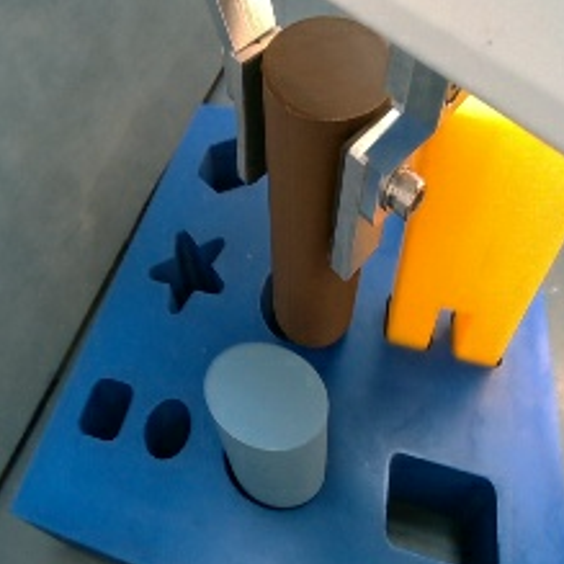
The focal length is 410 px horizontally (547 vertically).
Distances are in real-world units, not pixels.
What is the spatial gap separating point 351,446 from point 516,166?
0.10 meters

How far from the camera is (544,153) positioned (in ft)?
0.40

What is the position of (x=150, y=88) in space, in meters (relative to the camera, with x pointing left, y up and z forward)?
(0.113, 0.124, 0.344)

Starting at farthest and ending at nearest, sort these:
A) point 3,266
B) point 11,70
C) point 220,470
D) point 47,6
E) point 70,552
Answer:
point 47,6 → point 11,70 → point 3,266 → point 70,552 → point 220,470

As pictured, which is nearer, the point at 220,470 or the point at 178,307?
the point at 220,470

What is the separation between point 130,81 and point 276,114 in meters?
0.24

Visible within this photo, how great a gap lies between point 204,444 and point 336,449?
0.193 ft

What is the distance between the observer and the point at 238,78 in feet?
0.47

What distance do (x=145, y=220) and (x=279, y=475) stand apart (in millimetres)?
160

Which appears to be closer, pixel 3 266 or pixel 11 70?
pixel 3 266

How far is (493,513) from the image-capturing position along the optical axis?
0.537ft

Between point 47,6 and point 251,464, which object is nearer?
point 251,464

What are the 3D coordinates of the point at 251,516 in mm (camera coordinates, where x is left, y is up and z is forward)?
(13, -73, 166)

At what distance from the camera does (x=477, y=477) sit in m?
0.17

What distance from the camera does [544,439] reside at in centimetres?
17.3

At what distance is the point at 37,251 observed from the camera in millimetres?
261

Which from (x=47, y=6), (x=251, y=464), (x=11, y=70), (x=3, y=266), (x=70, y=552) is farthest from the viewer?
(x=47, y=6)

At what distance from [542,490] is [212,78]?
1.184 ft

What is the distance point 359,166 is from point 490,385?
0.369 ft

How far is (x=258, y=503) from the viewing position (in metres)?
0.17

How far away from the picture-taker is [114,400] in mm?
209

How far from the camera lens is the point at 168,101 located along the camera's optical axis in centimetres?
35.5

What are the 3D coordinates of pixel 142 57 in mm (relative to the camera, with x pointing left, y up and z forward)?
(119, 144, 343)
